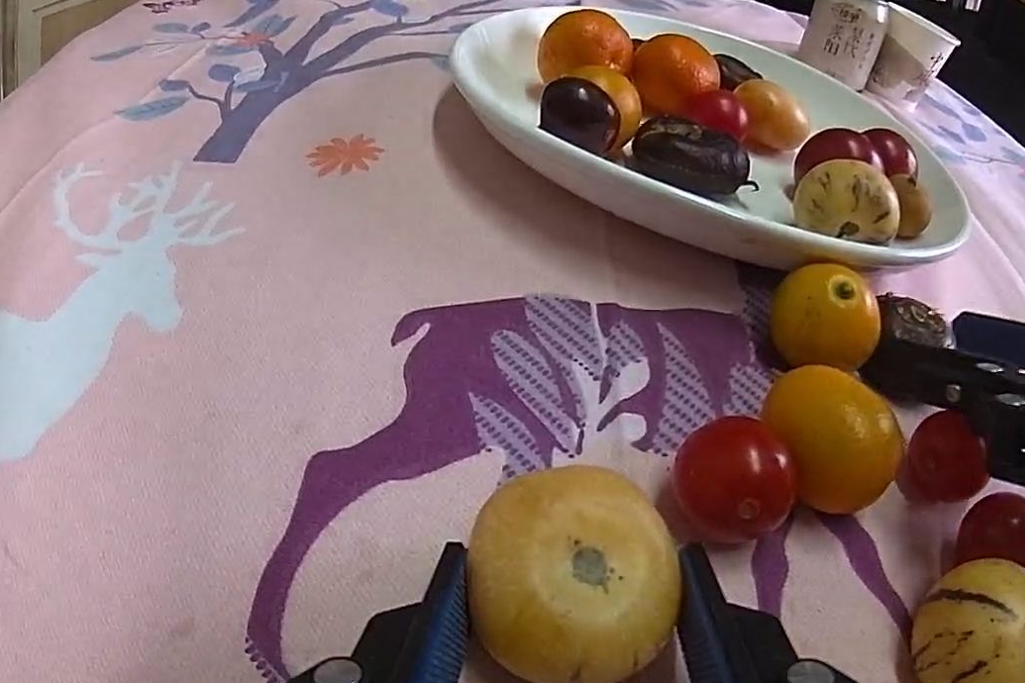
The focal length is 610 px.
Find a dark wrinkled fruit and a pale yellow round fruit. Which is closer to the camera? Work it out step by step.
Dark wrinkled fruit: pixel (578, 111), depth ≈ 18.6 cm
Pale yellow round fruit: pixel (572, 566), depth ≈ 10.2 cm
Depths: 10.2 < 18.6
Closer: pale yellow round fruit
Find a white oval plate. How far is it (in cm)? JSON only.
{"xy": [495, 52], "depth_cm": 25.9}
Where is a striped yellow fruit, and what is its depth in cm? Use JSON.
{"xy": [985, 629], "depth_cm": 10.7}
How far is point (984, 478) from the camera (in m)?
0.149
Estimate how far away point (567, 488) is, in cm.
11.2
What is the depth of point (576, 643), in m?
0.097
